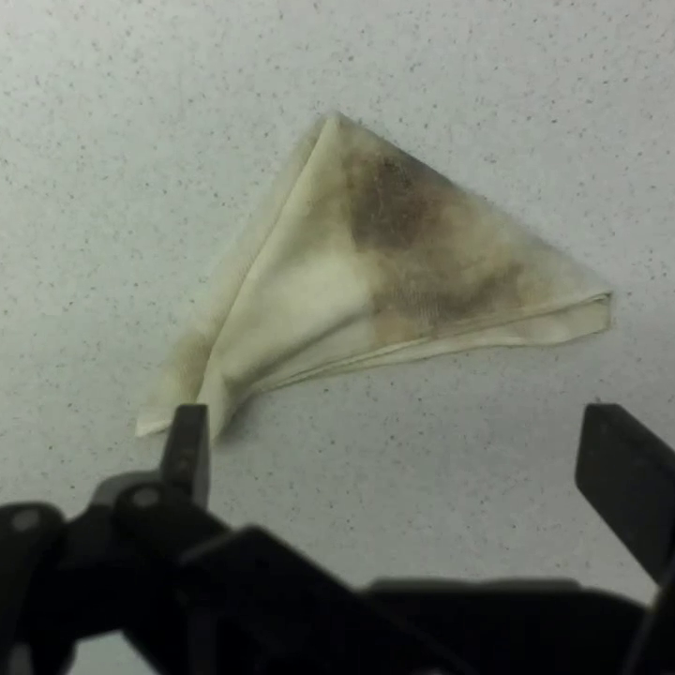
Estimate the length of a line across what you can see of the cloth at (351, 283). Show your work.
Physical span ≈ 13.5 cm
Edges: (310, 132), (374, 366)
Span in pixels = √((374 − 310)² + (366 − 132)²) = 243 px
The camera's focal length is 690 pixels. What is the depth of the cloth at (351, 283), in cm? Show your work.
Distance from the camera = focal length × physical span ÷ span in pixels = 690 × 13.5 ÷ 243 = 38.3 cm
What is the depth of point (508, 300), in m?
0.368
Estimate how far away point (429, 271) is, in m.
0.362
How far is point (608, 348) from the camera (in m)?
0.403
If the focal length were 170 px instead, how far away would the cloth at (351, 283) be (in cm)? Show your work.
Distance from the camera = focal length × physical span ÷ span in pixels = 170 × 13.5 ÷ 243 = 9.4 cm
